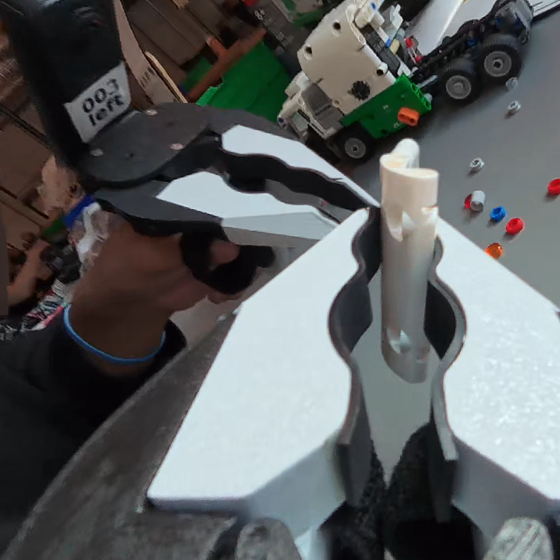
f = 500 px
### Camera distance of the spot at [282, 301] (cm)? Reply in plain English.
The estimated depth of the spot at [282, 301] from the camera is 10.1 cm.

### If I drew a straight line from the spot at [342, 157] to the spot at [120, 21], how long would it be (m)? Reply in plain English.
The real-world distance between the spot at [342, 157] and the spot at [120, 21] is approximately 1.133 m.

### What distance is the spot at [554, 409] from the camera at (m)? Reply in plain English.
The distance from the camera to the spot at [554, 409] is 0.068 m.

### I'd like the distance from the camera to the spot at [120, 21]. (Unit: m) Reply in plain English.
From the viewpoint of this photo, the spot at [120, 21] is 1.338 m away.

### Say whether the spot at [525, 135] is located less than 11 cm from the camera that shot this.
no

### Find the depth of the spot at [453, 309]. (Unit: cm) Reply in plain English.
Seen from the camera, the spot at [453, 309] lies at a depth of 9.1 cm.

